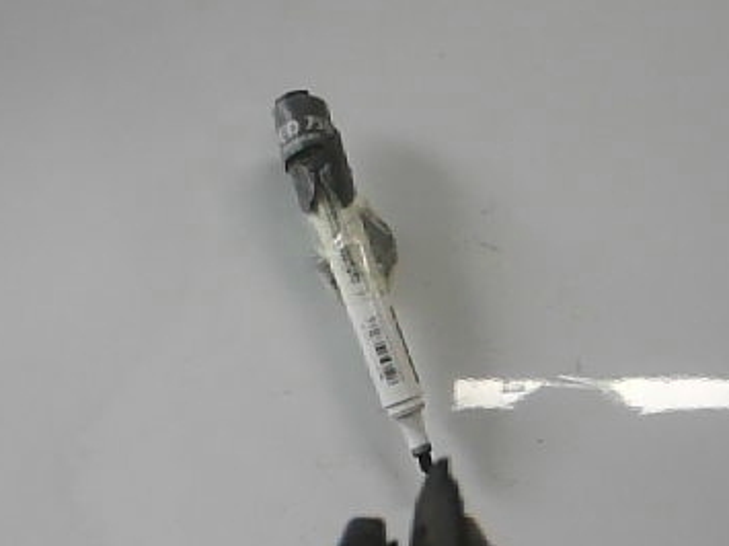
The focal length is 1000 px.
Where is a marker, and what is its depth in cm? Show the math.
Position in the image: (354, 241)
Opposite edges: (290, 92), (424, 407)
Span in the image = sqrt((424 - 290)^2 + (407 - 92)^2) = 342 px
Real span: about 11.6 cm
Depth = focal length * real span / span in the image = 1000 * 11.6 / 342 = 33.9 cm
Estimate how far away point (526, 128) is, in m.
0.372
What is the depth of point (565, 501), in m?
0.353
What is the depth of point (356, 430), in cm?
35.7
